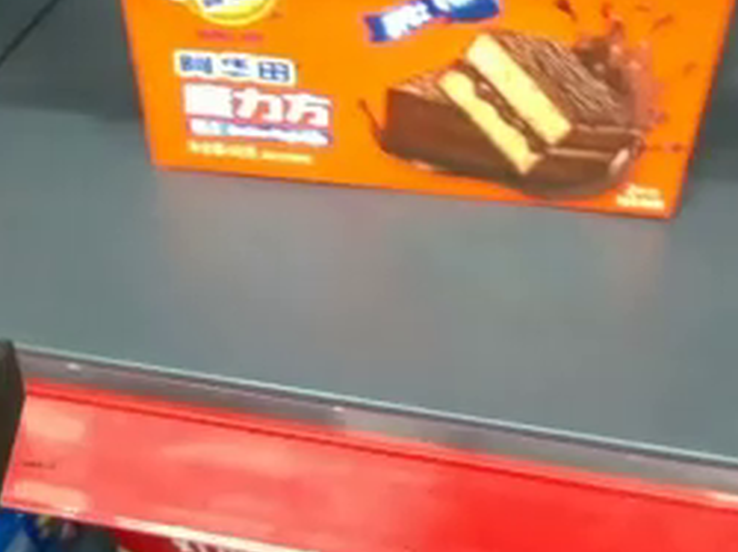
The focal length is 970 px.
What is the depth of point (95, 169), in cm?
33.9
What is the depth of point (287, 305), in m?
0.291
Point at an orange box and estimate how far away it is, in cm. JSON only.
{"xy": [414, 33], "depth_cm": 28.6}
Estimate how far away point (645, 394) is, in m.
0.266
